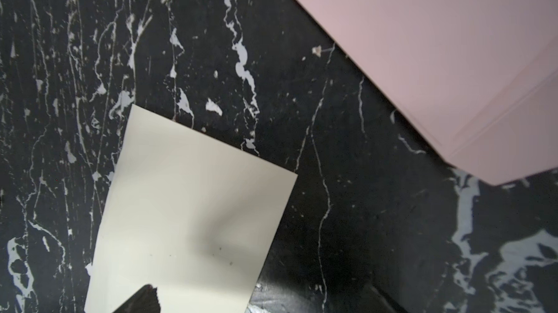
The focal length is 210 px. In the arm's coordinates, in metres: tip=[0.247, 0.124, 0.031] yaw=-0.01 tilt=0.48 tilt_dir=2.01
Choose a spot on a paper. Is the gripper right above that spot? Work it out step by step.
Paper: pixel (197, 199)
Going straight down, the gripper lands at: (270, 271)
Error right in the picture ≈ -0.043 m
Error up in the picture ≈ 0.037 m
Picture right, in the arm's axes = (cos(yaw), sin(yaw)) = (cos(-0.01), sin(-0.01)) = (1.000, -0.010)
Picture up, in the arm's axes = (-sin(yaw), cos(yaw)) = (0.010, 1.000)
Move = error right × picture right + error up × picture up = -0.043 × (1.000, -0.010) + 0.037 × (0.010, 1.000) = (-0.043, 0.037) m
Target = tip + move = (0.247, 0.124) + (-0.043, 0.037) = (0.204, 0.161) m
Distance to move = √((-0.043)² + 0.037²) = 0.057 m
Lined up (within 0.02 m)? 0.057 ≥ 0.02, so no
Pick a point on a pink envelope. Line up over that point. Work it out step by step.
Pink envelope: pixel (463, 52)
Going straight down, the gripper lands at: (270, 271)
Error right in the picture ≈ 0.085 m
Error up in the picture ≈ 0.101 m
Picture right, in the arm's axes = (cos(yaw), sin(yaw)) = (cos(-0.01), sin(-0.01)) = (1.000, -0.010)
Picture up, in the arm's axes = (-sin(yaw), cos(yaw)) = (0.010, 1.000)
Move = error right × picture right + error up × picture up = 0.085 × (1.000, -0.010) + 0.101 × (0.010, 1.000) = (0.086, 0.100) m
Target = tip + move = (0.247, 0.124) + (0.086, 0.100) = (0.333, 0.224) m
Distance to move = √(0.086² + 0.100²) = 0.132 m
Lined up before the move (within 0.02 m)? 0.132 ≥ 0.02, so no
